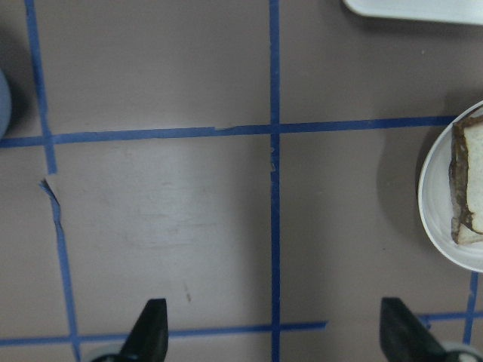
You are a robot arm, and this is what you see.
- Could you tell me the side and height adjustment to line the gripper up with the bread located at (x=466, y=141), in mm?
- Translate 198 millimetres right and 77 millimetres up.
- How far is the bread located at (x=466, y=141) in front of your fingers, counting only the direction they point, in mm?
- Still 182 millimetres.
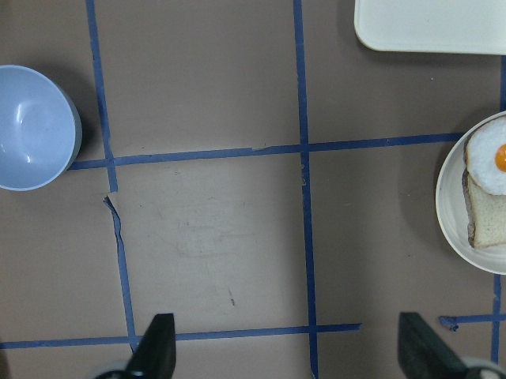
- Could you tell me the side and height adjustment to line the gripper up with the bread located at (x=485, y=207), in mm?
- Translate 261 millimetres right and 6 millimetres up.
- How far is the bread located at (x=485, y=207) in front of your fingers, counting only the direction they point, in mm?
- Still 282 millimetres.
